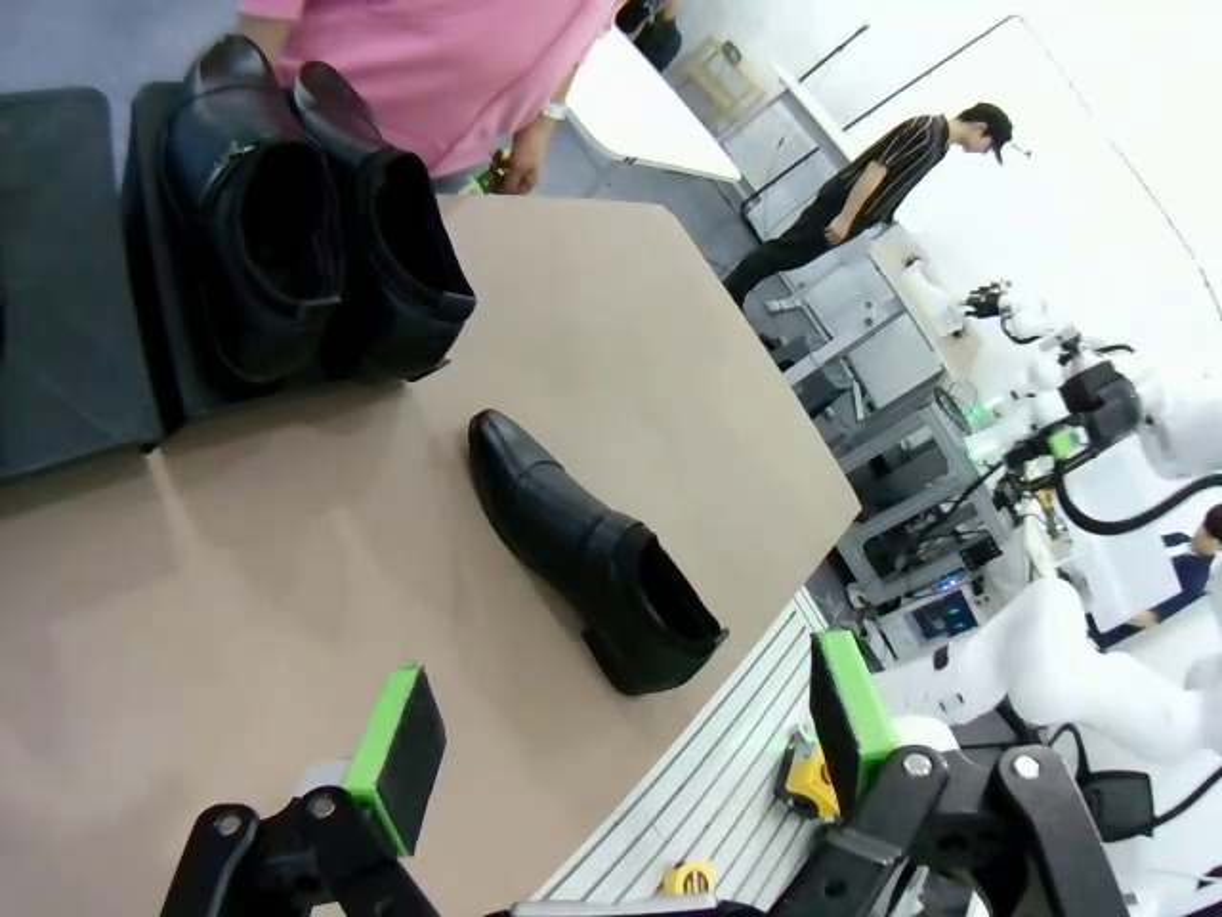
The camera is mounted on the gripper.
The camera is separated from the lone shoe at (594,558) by 51.3 centimeters.
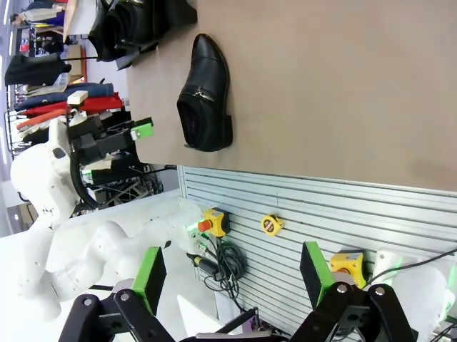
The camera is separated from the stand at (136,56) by 73.9 centimeters.
